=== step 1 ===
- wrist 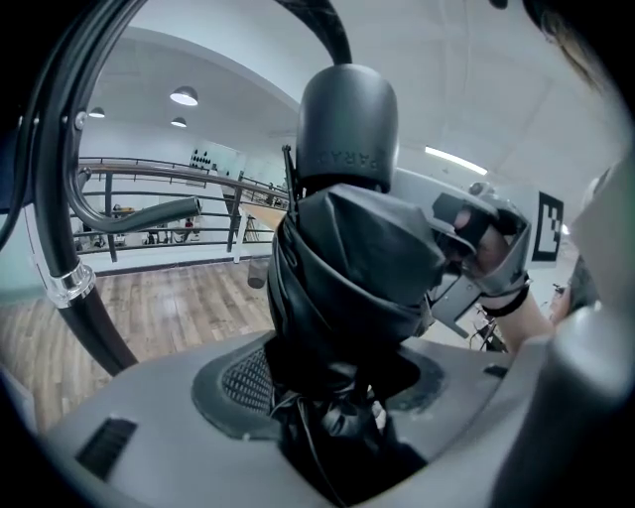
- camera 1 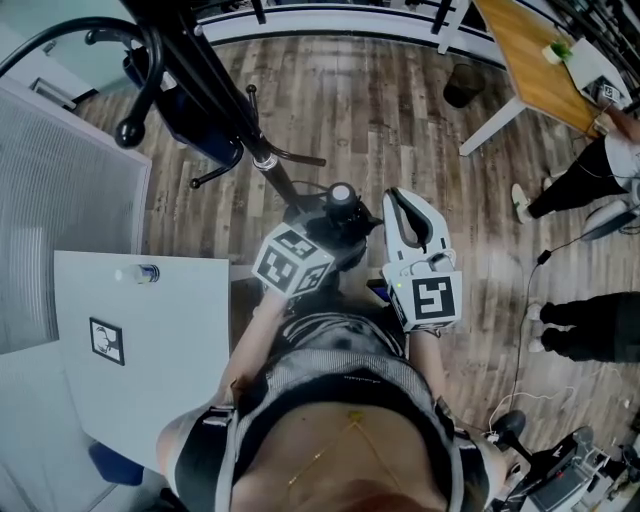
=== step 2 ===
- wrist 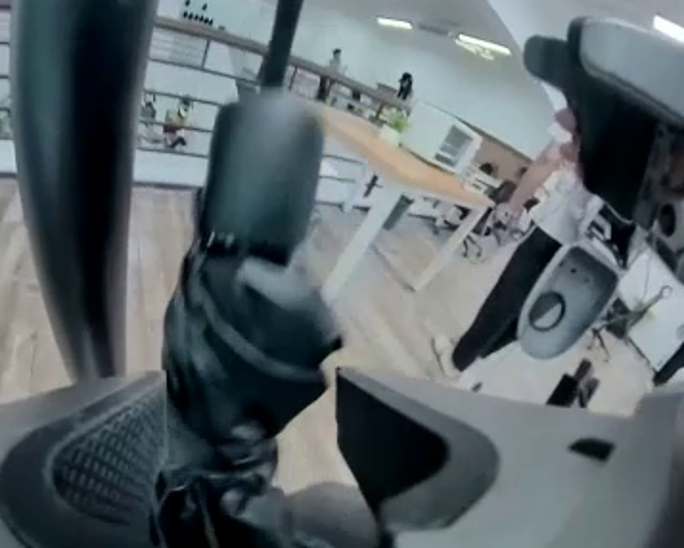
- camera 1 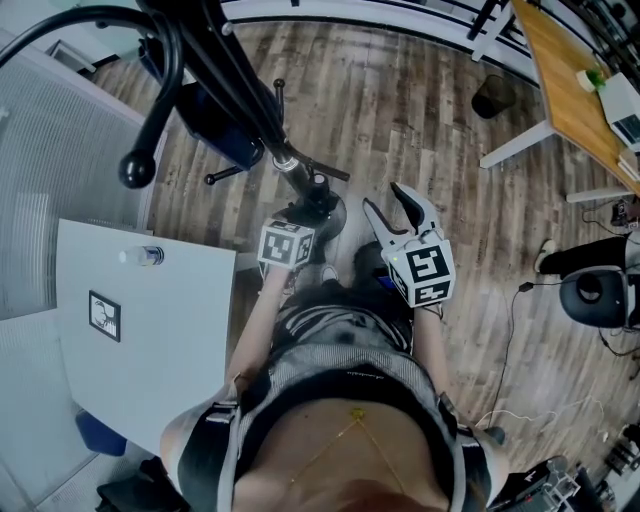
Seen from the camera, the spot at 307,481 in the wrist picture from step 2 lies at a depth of 33.1 in.
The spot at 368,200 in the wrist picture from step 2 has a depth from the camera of 106.8 in.
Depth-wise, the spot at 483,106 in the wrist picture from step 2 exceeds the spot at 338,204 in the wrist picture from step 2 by 73.7 in.
